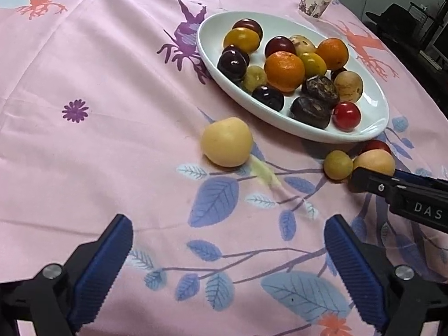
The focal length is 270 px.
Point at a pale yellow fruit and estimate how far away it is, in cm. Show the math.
Position in the image: (226, 140)
Endpoints: (202, 151), (252, 136)
Apparent span = sqrt((252 - 202)^2 + (151 - 136)^2) = 52 px
Real span ≈ 4.0 cm
Depth = focal length * real span / apparent span = 270 * 4.0 / 52 = 20.8 cm
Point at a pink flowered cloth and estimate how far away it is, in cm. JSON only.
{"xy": [62, 108], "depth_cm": 20.6}
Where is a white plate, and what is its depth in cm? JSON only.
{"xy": [372, 104], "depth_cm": 31.8}
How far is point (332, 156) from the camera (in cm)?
23.3
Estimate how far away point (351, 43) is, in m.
0.480
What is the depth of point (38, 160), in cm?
16.8
